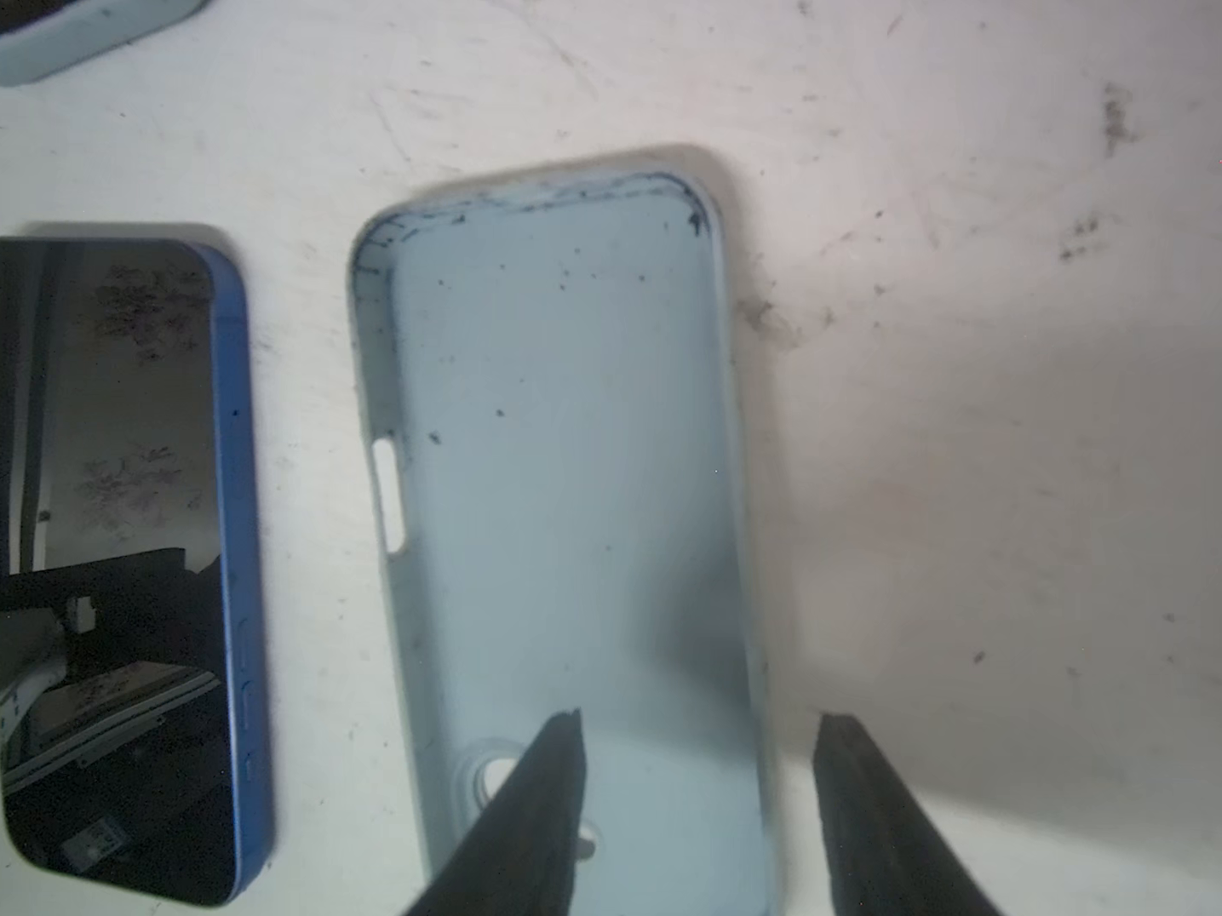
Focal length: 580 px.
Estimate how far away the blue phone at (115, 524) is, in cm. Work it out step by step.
Actual size ≈ 14.9 cm
Edge pixels: (101, 239), (135, 889)
Apparent size = √((135 - 101)² + (889 - 239)²) = 651 px
Depth = focal length × actual size / apparent size = 580 × 14.9 / 651 = 13.3 cm
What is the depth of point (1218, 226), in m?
0.091
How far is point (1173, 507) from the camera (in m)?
0.097
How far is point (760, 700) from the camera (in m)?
0.114
